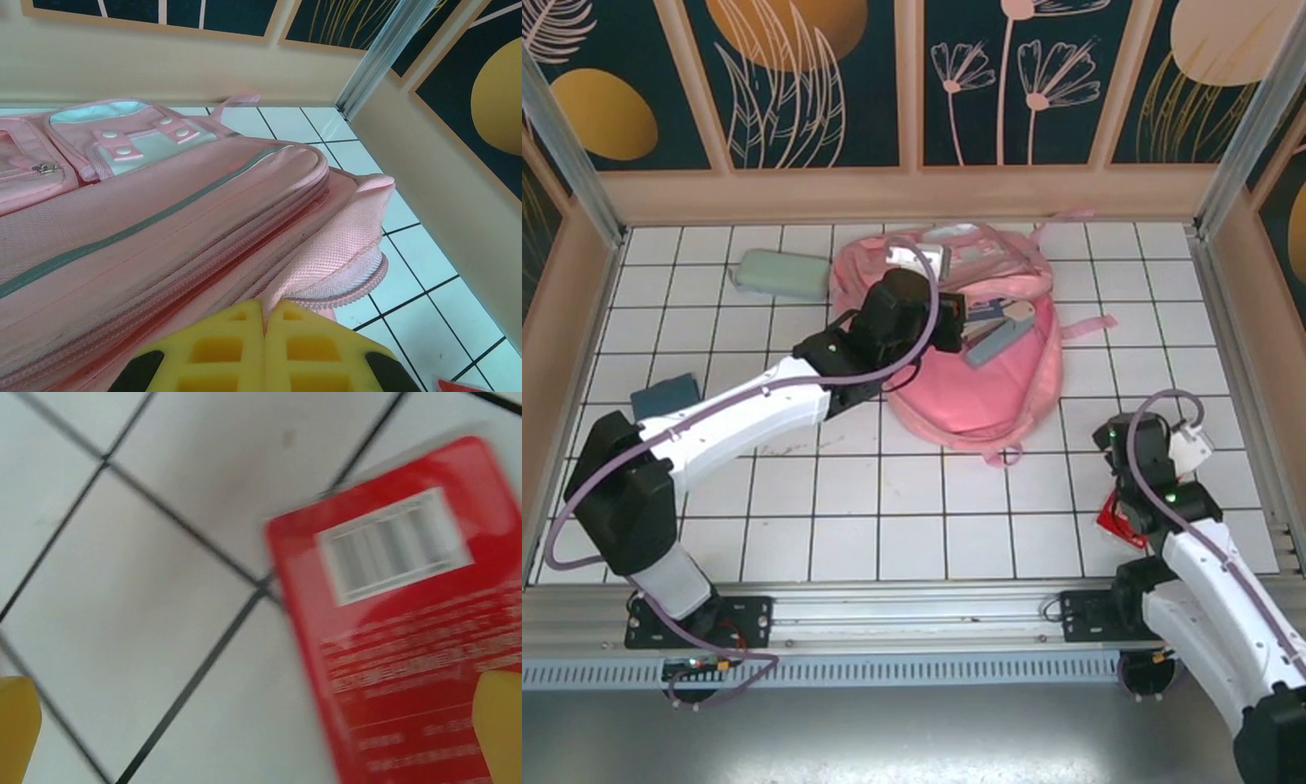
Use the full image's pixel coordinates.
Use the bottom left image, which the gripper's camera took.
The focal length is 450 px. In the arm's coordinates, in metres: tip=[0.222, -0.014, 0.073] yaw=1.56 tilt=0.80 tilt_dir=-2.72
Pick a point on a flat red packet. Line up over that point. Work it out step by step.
Flat red packet: at (426, 619)
Going straight down, the gripper lands at: (326, 678)
Offset right in the image ≈ 0.033 m
Offset up in the image ≈ 0.018 m
Image right, in the arm's axes = (cos(yaw), sin(yaw)) = (cos(1.56), sin(1.56)) = (0.011, 1.000)
Image up, in the arm's axes = (-sin(yaw), cos(yaw)) = (-1.000, 0.011)
Move = offset right × image right + offset up × image up = 0.033 × (0.011, 1.000) + 0.018 × (-1.000, 0.011) = (-0.018, 0.033) m
Goal = tip + move = (0.222, -0.014) + (-0.018, 0.033) = (0.204, 0.019) m
Distance to move = √((-0.018)² + 0.033²) = 0.038 m
Lined up before moving (within 0.02 m)? 0.038 ≥ 0.02, so no
